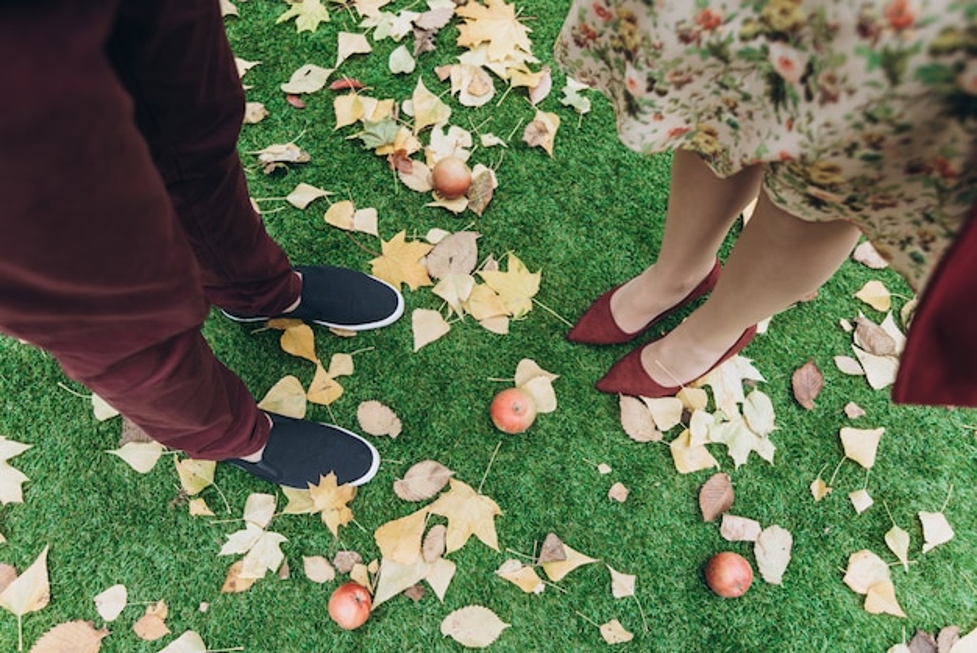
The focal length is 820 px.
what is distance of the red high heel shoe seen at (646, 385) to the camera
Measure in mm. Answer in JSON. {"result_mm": 1166}
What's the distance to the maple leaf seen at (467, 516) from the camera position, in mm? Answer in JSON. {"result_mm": 1116}
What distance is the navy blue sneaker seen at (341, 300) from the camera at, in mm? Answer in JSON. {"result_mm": 1179}
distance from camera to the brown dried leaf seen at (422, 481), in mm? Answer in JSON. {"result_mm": 1132}
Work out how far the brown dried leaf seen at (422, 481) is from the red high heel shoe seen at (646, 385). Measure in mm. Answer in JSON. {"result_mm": 346}
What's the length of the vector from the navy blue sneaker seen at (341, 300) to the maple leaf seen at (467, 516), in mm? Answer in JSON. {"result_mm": 355}
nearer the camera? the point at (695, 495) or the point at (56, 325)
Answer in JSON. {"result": "point at (56, 325)"}
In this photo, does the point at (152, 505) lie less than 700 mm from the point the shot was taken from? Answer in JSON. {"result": false}
